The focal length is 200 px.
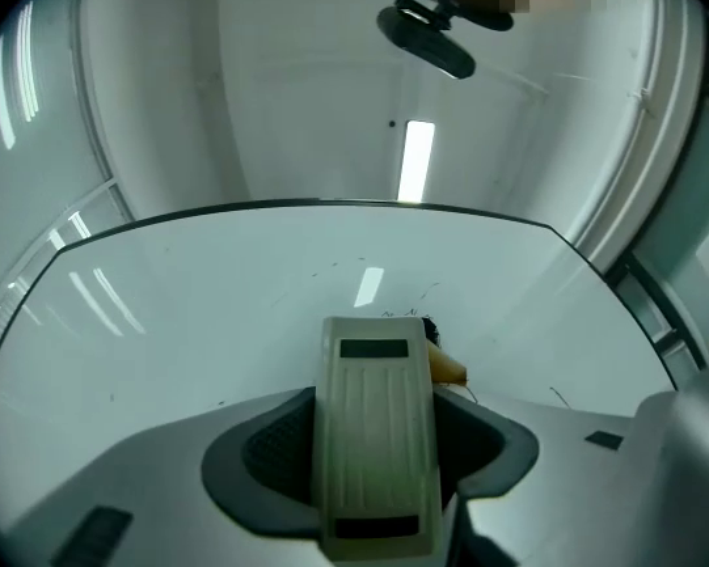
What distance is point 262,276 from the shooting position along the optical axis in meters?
0.166

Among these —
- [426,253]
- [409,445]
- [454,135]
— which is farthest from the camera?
[454,135]

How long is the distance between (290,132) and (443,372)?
166.1 centimetres

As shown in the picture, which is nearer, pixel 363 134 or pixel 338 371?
pixel 338 371

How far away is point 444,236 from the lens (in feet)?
0.832

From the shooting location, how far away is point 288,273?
0.567 ft

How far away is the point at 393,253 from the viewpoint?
0.209m

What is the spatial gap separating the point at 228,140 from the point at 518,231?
5.924ft

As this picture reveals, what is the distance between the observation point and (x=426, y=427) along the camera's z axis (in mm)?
66

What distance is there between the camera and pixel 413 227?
25.8 cm

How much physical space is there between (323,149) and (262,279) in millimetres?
1520

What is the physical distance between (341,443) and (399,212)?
0.943 feet

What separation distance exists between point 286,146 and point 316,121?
0.922ft

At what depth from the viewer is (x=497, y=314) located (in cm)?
16.2

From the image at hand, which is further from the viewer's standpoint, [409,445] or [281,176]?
[281,176]

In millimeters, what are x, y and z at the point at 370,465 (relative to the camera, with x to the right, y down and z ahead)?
(5, 70, 59)

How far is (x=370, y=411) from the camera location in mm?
70

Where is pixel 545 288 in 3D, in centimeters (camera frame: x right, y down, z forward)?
(26.3, 0.4, 20.4)

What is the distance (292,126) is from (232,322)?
1579 mm

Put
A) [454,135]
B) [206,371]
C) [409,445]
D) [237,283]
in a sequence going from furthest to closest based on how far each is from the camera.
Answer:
1. [454,135]
2. [237,283]
3. [206,371]
4. [409,445]

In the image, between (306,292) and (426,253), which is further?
(426,253)

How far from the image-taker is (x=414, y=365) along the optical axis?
0.263 ft

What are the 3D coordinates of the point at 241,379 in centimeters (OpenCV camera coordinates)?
(-7.0, 5.8, 10.5)
